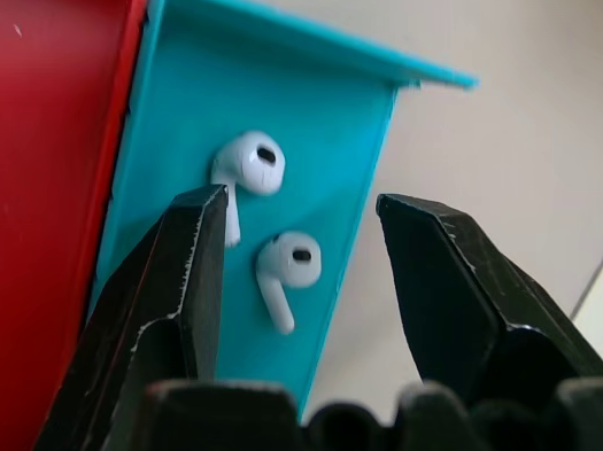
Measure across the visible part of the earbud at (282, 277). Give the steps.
Physical size ≈ 2.4 cm
Opposite edges: (268, 308), (304, 234)
Size in the image = √((304 − 268)² + (308 − 234)²) = 82 px
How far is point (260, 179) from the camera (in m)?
0.110
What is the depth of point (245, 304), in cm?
12.6
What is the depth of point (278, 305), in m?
0.126
